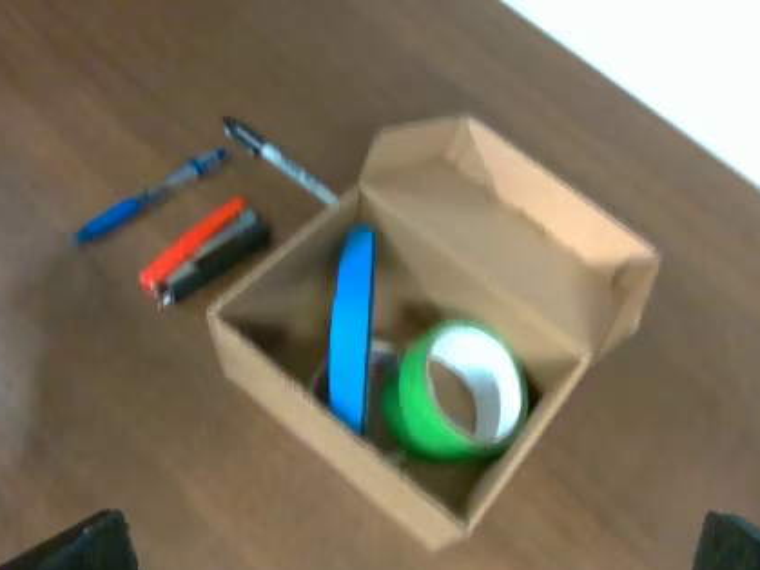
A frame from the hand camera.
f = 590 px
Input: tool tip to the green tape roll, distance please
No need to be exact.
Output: Something like 13 inches.
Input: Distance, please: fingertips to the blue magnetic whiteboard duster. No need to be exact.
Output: The blue magnetic whiteboard duster is 11 inches away.
